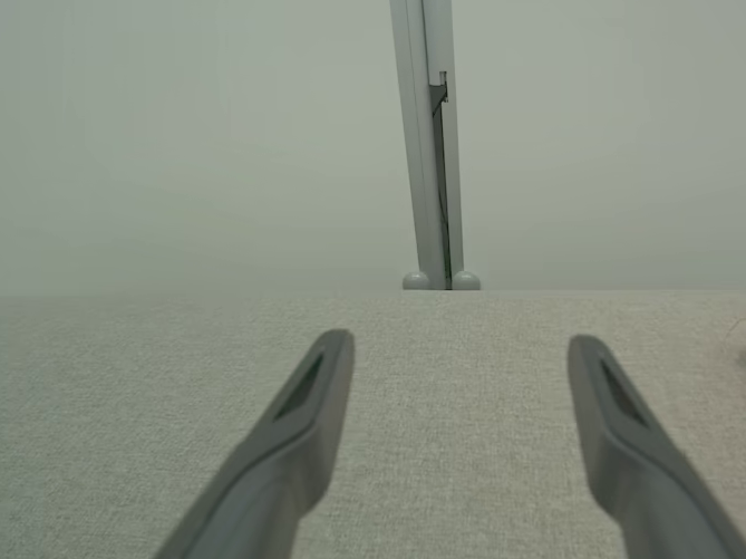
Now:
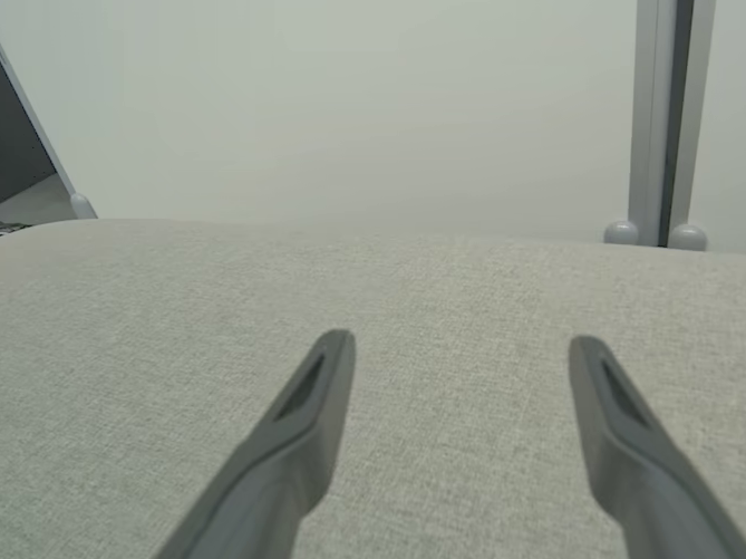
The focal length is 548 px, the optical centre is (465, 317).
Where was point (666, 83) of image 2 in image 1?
[432, 165]
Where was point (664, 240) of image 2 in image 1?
[449, 284]
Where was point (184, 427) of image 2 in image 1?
[40, 448]
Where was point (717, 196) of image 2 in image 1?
[483, 249]
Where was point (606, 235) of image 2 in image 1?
[404, 284]
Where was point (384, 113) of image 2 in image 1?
[201, 190]
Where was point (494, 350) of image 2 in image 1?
[282, 368]
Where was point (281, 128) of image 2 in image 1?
[100, 206]
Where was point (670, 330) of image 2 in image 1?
[404, 343]
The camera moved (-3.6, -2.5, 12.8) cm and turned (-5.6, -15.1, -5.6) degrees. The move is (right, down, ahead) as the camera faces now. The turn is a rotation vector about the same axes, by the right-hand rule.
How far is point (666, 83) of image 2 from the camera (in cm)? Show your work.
In image 1: (432, 165)
Lens distortion: small
With the camera's turn undone = (432, 165) rotated by (5.6, 15.1, 5.6) degrees = (598, 106)
Disparity in x = 598 - 666 = -68 px
Pixels from centre = 598 - 465 = 133 px
Depth = (focal length * move right - pixels from centre * move ahead) / disparity = (548 * (-3.6) - 133 * 12.8) / (-68) = (-1972.8 - 1702.4) / (-68) = -3675.2 / (-68) = 54.0 cm
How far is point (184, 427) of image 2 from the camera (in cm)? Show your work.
In image 1: (40, 448)
Lens distortion: too large to triangulate
Estimated depth: about 23.4 cm
